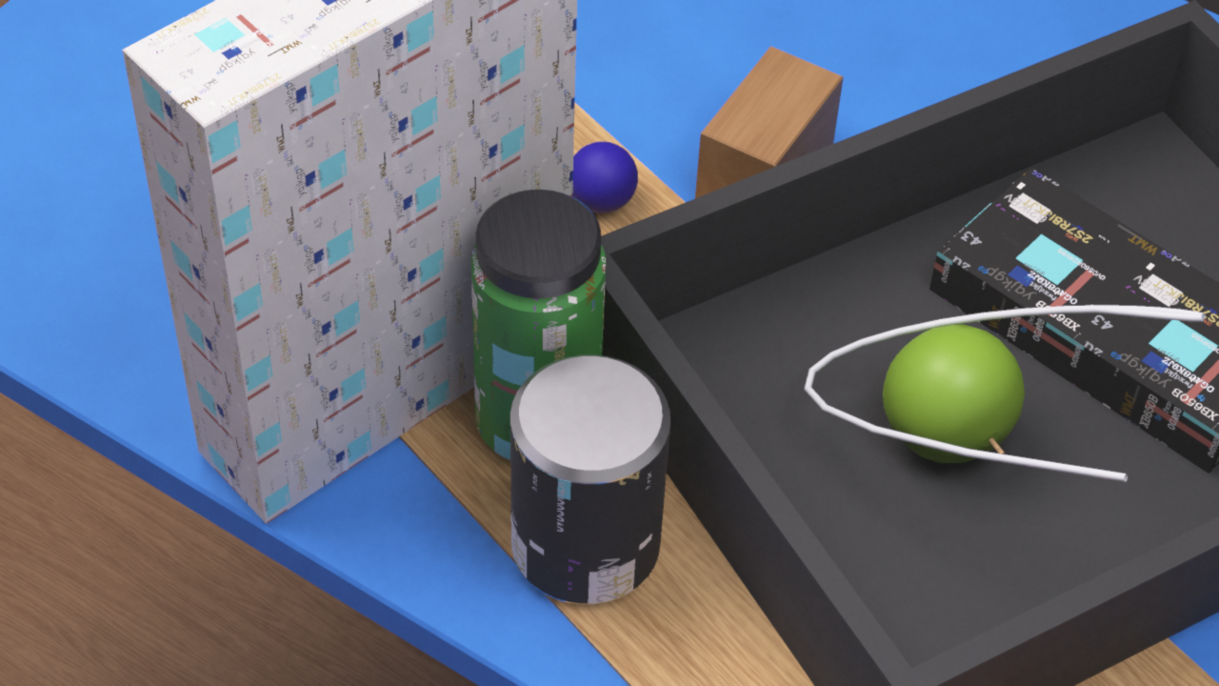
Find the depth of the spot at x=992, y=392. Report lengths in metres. 1.109 m.
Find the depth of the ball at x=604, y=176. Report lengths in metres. 1.233 m.
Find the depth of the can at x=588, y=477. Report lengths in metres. 1.016 m.
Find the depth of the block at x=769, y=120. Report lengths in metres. 1.227 m.
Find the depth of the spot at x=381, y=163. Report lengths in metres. 1.003 m.
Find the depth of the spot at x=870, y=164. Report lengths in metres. 1.207 m.
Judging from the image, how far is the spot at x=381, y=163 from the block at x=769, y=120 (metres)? 0.295 m.
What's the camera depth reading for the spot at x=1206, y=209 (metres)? 1.274 m.
